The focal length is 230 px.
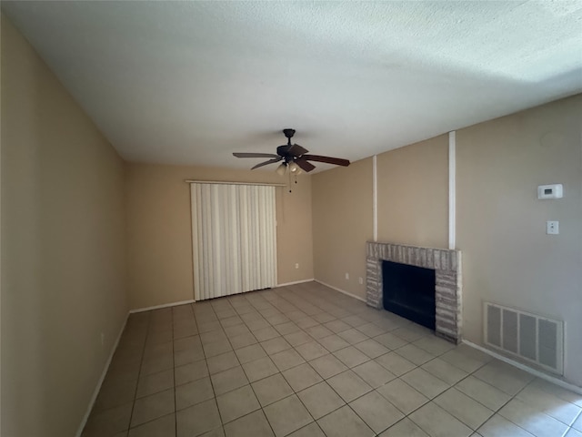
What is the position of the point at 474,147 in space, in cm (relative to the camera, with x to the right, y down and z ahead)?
(203, -79, 252)

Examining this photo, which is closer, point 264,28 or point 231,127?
point 264,28

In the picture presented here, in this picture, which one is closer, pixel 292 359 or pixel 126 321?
pixel 292 359

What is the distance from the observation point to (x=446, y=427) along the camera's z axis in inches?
63.4

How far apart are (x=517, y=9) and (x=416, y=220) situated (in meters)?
2.38

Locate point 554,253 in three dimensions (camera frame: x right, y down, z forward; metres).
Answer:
(2.34, 0.31, 2.01)

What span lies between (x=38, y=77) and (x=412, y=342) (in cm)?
390

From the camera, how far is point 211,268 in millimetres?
4258

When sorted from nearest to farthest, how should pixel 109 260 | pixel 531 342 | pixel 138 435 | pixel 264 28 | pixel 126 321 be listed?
pixel 264 28
pixel 138 435
pixel 531 342
pixel 109 260
pixel 126 321

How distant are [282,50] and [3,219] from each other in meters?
1.57

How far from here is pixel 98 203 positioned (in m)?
2.28

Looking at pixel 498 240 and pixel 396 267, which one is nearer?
pixel 498 240

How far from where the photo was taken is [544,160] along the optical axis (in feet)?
6.73

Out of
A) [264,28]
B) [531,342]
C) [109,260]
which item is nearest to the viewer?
[264,28]

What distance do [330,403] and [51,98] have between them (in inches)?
115

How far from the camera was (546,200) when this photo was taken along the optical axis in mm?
2051

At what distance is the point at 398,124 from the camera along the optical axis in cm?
244

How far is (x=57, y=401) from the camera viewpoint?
54.0 inches

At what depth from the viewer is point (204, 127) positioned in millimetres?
2375

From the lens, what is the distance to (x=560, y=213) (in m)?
1.97

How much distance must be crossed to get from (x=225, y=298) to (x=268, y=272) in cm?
98

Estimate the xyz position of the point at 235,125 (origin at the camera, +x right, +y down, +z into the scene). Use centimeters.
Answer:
(-57, -96, 233)

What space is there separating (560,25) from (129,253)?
4.99 metres
